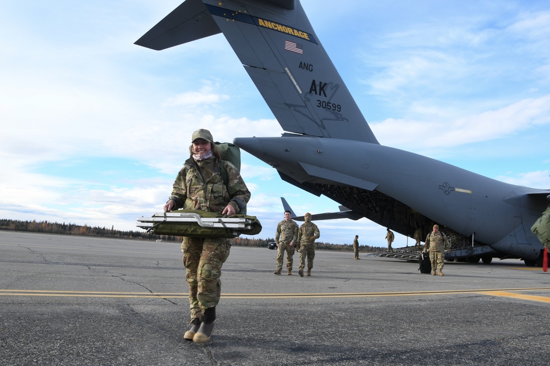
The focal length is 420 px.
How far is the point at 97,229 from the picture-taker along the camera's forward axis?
41.8 m

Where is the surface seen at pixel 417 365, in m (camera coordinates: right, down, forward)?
(0.99, 1.27, 2.95)

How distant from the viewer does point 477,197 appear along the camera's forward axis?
679 inches

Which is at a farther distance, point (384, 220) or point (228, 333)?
point (384, 220)

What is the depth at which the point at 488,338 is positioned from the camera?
382cm

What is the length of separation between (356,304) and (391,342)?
1.95 m

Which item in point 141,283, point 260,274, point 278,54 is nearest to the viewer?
point 141,283

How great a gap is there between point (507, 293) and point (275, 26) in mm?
9752

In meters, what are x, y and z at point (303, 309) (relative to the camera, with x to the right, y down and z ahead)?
(0.34, 1.48, 4.96)

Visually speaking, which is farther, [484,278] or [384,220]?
[384,220]

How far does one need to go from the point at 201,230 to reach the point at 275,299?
2.75 metres

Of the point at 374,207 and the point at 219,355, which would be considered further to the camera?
the point at 374,207

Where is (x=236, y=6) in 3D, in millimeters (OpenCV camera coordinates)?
(-1143, -5214, 12523)

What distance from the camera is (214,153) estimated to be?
3799 mm

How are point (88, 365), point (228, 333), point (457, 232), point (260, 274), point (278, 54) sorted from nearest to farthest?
1. point (88, 365)
2. point (228, 333)
3. point (260, 274)
4. point (278, 54)
5. point (457, 232)

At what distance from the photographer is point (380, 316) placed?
4.67 m

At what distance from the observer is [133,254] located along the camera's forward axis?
560 inches

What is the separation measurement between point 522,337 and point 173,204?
3421mm

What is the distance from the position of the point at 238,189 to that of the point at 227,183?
0.13 m

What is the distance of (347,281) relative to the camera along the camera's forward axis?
8.91 meters

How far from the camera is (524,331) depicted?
415 centimetres

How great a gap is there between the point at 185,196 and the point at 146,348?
1.40 m

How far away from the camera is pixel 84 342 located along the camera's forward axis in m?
3.09
